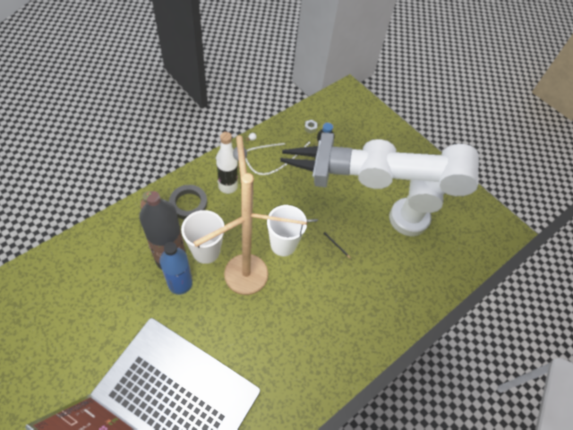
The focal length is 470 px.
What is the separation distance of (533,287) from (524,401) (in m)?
0.58

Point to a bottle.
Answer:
(226, 165)

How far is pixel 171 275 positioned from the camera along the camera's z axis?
116.5cm

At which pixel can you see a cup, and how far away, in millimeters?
(200, 228), 1094 millimeters

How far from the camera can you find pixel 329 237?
1393 mm

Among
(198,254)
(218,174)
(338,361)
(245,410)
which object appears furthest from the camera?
(218,174)

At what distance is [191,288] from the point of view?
1283mm

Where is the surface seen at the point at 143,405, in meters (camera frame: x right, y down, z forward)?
(-0.337, 0.449, 1.110)

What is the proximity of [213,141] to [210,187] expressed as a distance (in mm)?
1356

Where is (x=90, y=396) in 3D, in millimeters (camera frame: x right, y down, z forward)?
(-462, 428, 1107)

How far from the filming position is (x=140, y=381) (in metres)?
1.14

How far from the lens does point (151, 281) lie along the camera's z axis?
1.28 m

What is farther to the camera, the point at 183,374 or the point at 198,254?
the point at 183,374

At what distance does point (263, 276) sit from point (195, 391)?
1.130ft

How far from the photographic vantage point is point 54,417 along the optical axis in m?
0.97

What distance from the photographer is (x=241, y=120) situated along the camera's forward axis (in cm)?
285.4

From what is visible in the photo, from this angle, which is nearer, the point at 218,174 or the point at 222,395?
the point at 222,395

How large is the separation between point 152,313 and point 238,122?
1803 mm

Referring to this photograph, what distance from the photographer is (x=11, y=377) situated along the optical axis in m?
1.13
